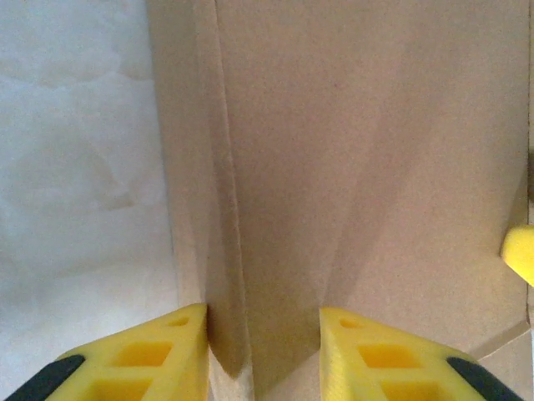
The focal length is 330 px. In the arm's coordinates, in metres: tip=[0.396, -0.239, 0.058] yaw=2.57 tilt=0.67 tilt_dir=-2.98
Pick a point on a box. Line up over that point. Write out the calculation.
Box: at (345, 146)
Going straight down, the gripper lands at: (264, 323)
Offset right in the image ~ 0.030 m
Offset up in the image ~ 0.053 m
Image right, in the arm's axes = (cos(yaw), sin(yaw)) = (cos(2.57), sin(2.57)) = (-0.841, 0.541)
Image up, in the arm's axes = (-sin(yaw), cos(yaw)) = (-0.541, -0.841)
Move = offset right * image right + offset up * image up = 0.030 * (-0.841, 0.541) + 0.053 * (-0.541, -0.841) = (-0.054, -0.028) m
New position = tip + move = (0.396, -0.239) + (-0.054, -0.028) = (0.342, -0.267) m
Distance to move = sqrt((-0.054)**2 + (-0.028)**2) = 0.061 m
Lined up before moving (within 0.02 m)? 0.061 >= 0.02, so no
